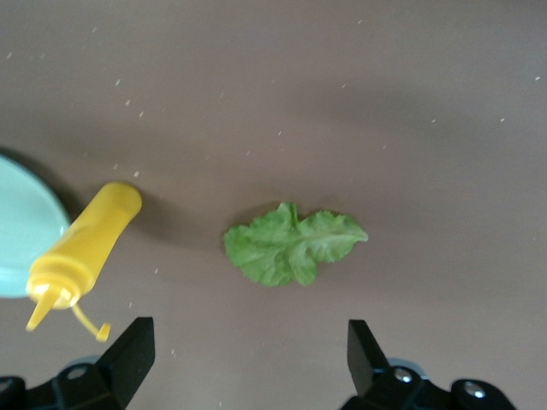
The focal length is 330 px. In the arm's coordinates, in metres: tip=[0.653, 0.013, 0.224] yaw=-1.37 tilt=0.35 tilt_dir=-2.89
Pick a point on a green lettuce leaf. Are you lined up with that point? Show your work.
Green lettuce leaf: pixel (278, 249)
Where the gripper would land: (260, 169)
Error right in the image ≈ 0.020 m
Error up in the image ≈ -0.103 m
Image right, in the arm's axes = (cos(yaw), sin(yaw)) = (cos(-1.37), sin(-1.37)) = (0.199, -0.980)
Image up, in the arm's axes = (-sin(yaw), cos(yaw)) = (0.980, 0.199)
Move = error right × image right + error up × image up = 0.020 × (0.199, -0.980) + (-0.103) × (0.980, 0.199) = (-0.097, -0.040) m
Goal = tip + move = (0.653, 0.013) + (-0.097, -0.040) = (0.556, -0.027) m
Length of the move = √((-0.097)² + (-0.040)²) = 0.105 m
Lined up (within 0.02 m)? 0.105 ≥ 0.02, so no
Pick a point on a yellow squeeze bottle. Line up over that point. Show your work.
Yellow squeeze bottle: pixel (65, 272)
Where the gripper would land: (260, 169)
Error right in the image ≈ -0.147 m
Error up in the image ≈ -0.029 m
Image right, in the arm's axes = (cos(yaw), sin(yaw)) = (cos(-1.37), sin(-1.37)) = (0.199, -0.980)
Image up, in the arm's axes = (-sin(yaw), cos(yaw)) = (0.980, 0.199)
Move = error right × image right + error up × image up = -0.147 × (0.199, -0.980) + (-0.029) × (0.980, 0.199) = (-0.058, 0.138) m
Goal = tip + move = (0.653, 0.013) + (-0.058, 0.138) = (0.595, 0.151) m
Length of the move = √((-0.058)² + 0.138²) = 0.150 m
Lined up already (within 0.02 m)? 0.150 ≥ 0.02, so no
